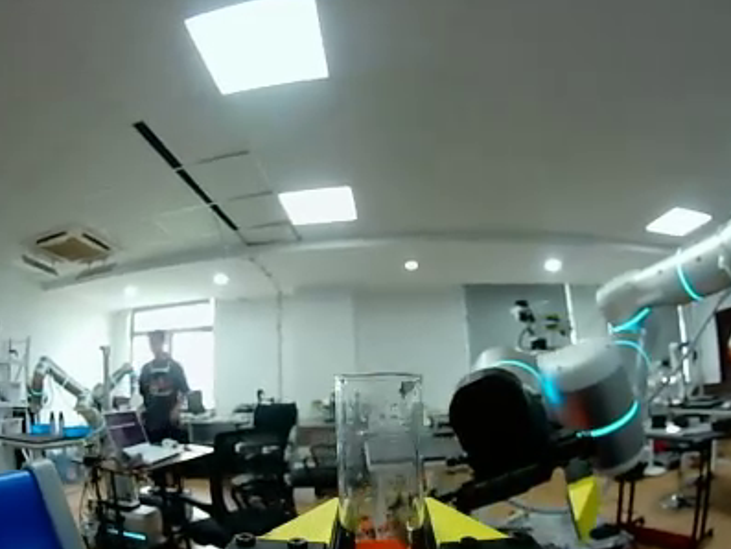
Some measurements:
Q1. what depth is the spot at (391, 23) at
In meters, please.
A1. 1.58 metres.

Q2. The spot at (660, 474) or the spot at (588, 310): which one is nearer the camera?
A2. The spot at (660, 474).

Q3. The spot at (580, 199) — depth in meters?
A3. 3.20 metres.

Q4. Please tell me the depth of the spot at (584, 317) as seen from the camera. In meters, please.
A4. 5.30 metres.

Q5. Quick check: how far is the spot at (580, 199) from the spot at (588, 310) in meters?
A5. 2.85 metres.

